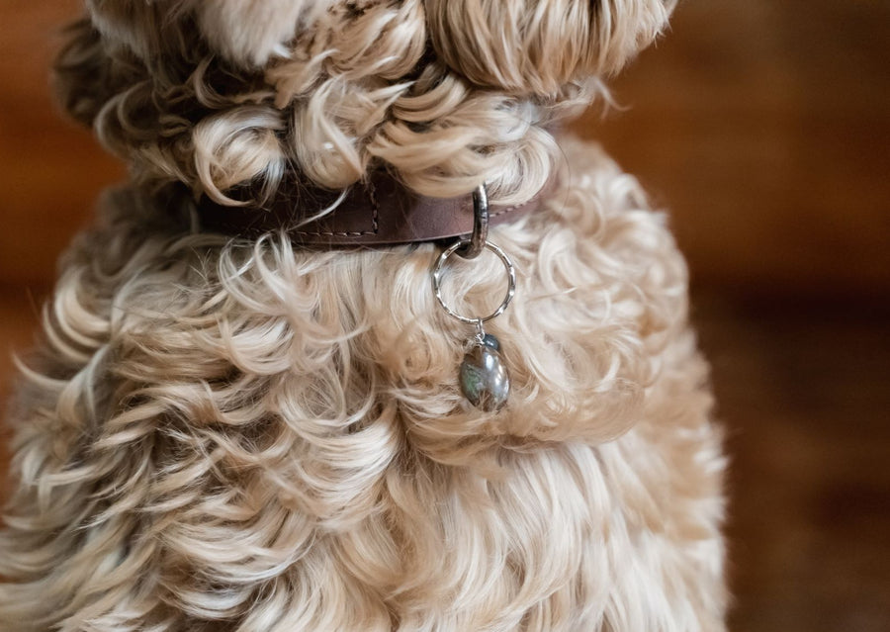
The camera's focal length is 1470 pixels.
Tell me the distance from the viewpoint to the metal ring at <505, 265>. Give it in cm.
41.7 cm.

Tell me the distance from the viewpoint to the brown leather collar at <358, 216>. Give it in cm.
40.8 cm.

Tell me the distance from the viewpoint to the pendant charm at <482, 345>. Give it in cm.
40.3 cm.

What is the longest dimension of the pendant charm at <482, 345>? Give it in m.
0.061 m.

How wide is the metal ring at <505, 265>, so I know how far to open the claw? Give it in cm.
2.3 cm.

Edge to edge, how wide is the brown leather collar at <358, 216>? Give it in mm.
17 mm.

